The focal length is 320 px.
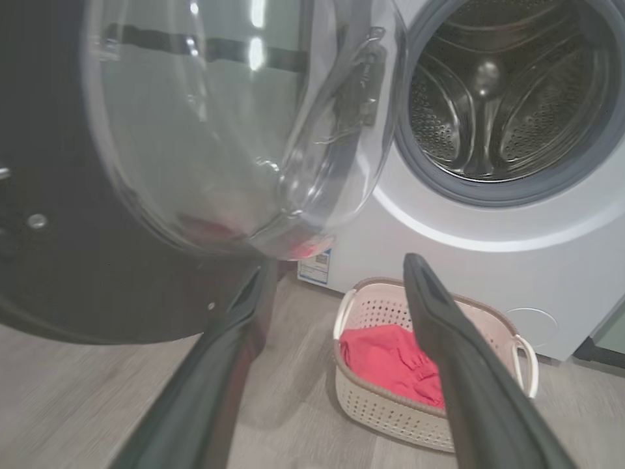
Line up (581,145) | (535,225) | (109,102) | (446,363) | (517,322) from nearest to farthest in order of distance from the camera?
(446,363), (109,102), (581,145), (535,225), (517,322)

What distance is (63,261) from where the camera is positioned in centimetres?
20.3

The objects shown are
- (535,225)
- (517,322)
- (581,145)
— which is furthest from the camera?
(517,322)

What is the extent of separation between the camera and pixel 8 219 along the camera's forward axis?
172mm

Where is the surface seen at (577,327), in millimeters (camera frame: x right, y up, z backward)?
(514, -182, -547)

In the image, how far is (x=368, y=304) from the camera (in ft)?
1.99

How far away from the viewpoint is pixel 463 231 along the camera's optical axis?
1.836 ft

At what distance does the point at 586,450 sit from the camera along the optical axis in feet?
1.57

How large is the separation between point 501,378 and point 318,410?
0.56 metres

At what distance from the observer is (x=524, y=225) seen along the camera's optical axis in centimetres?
51.2

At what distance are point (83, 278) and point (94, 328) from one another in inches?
1.75

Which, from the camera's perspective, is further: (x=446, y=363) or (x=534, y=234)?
(x=534, y=234)

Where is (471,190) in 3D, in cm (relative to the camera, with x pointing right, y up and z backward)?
(27.5, 7.7, -52.5)

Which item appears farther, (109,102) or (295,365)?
(295,365)

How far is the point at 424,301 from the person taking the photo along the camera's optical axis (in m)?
0.08

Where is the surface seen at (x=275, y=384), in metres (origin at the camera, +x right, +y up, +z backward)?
(-0.069, -0.277, -0.585)

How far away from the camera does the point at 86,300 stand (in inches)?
8.80

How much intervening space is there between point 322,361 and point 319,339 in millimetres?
53

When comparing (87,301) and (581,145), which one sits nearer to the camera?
(87,301)

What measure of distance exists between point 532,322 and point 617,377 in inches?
11.24

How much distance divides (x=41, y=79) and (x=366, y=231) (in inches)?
20.56

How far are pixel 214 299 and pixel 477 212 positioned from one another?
1.483 feet

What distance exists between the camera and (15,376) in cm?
58.3
